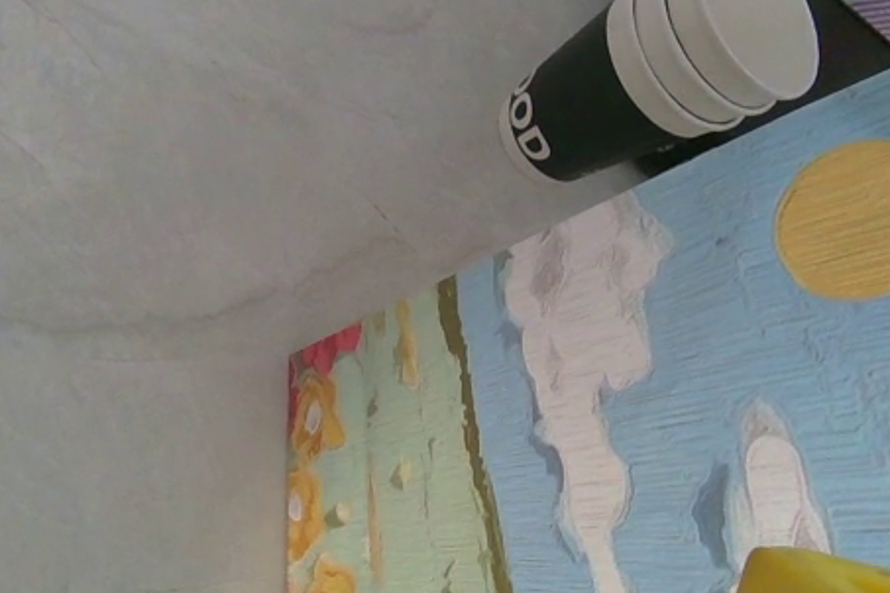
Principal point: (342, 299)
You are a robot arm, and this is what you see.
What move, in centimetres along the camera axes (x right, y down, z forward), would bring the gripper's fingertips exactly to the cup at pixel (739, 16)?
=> (17.4, -15.9, 24.3)
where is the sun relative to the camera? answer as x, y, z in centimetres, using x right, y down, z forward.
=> (9.9, -1.6, 14.4)
